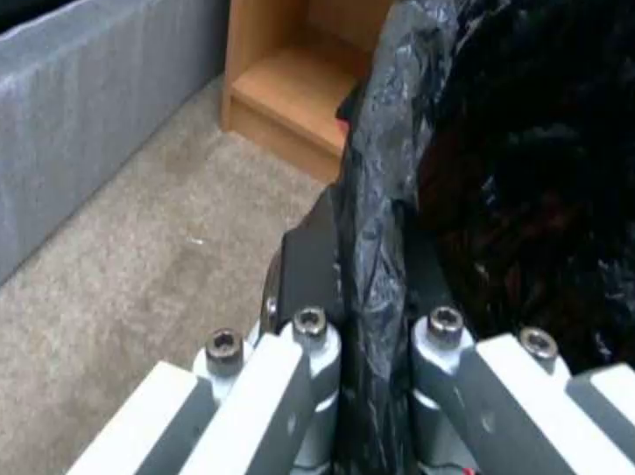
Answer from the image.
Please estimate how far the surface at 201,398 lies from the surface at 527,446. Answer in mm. about 59 millimeters
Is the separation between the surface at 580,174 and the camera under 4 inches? no
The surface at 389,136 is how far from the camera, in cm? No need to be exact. about 11 centimeters
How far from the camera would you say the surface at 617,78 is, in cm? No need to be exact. about 17 centimeters
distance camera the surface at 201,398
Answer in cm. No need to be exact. about 8 centimeters
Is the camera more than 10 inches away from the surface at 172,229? yes
